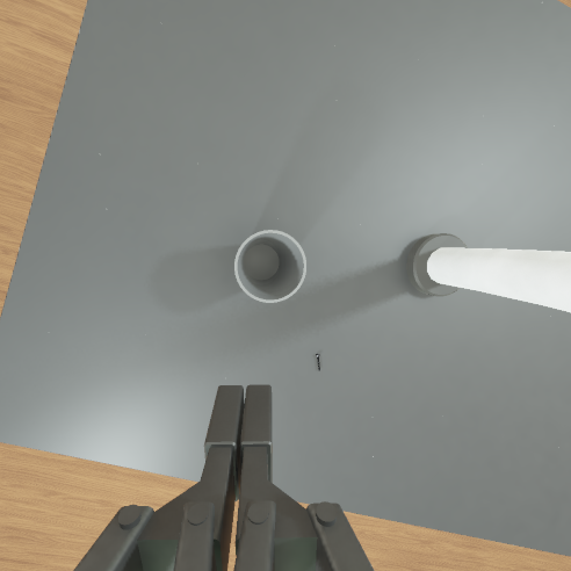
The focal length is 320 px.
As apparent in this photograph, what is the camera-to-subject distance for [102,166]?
38.5 cm

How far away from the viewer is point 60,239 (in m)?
0.386

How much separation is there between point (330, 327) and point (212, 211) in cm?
22.9

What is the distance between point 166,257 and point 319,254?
206mm

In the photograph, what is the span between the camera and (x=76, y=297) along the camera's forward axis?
1.303ft

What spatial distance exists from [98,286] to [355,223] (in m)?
0.352

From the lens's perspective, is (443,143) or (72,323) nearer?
(72,323)

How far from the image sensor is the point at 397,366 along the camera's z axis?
490 millimetres

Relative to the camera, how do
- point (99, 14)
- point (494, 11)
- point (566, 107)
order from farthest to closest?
point (566, 107) → point (494, 11) → point (99, 14)

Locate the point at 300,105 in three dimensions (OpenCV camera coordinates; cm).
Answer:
(1.9, -23.5, 41.9)

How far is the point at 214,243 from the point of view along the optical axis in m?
0.420

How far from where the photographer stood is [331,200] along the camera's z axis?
1.448ft

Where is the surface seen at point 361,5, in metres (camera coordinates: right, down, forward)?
(0.098, -0.362, 0.418)

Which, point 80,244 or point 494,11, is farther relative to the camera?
point 494,11

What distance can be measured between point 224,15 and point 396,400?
57.4 cm

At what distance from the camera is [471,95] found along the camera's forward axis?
46.0 cm

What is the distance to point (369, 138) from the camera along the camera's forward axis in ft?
1.446
